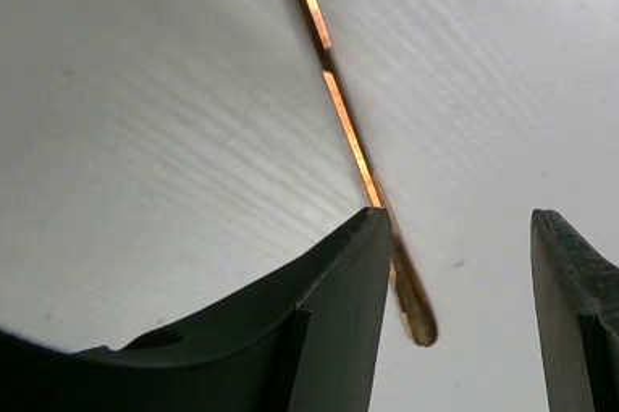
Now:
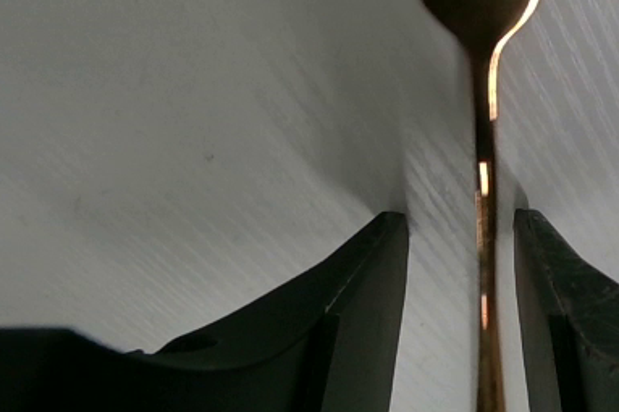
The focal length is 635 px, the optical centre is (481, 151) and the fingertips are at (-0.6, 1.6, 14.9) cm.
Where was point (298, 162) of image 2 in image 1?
[152, 64]
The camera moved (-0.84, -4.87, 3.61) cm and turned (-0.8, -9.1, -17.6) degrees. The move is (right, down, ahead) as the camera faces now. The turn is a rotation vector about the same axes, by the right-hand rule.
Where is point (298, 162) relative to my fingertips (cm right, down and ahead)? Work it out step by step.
In image 1: (152, 64)
Lens distortion: small
With the camera's turn undone = (152, 64) rotated by (0.8, 9.1, 17.6) degrees = (308, -14)
Disparity in y = -14 − 162 = -176 px
Pixels from centre = -14 − 151 = -165 px
Depth = (focal length × move down − pixels from centre × move ahead) / disparity = (635 × (-4.87) − (-165) × 3.61) / (-176) = (-3092.45 − (-595.65)) / (-176) = -2496.8 / (-176) = 14.2 cm
Right of the camera = (x − centre x) × depth / focal length = (298 − 481) × 14.2 / 635 = -4.1 cm
Down from the camera = (y − centre y) × depth / focal length = (162 − 151) × 14.2 / 635 = 0.2 cm
From the fingertips = (right, down, depth) − fingertips = (-4.1, 0.2, 14.2) − (-0.6, 1.6, 14.9) = (-3.5, -1.4, -0.7) cm
Between the fingers? maybe
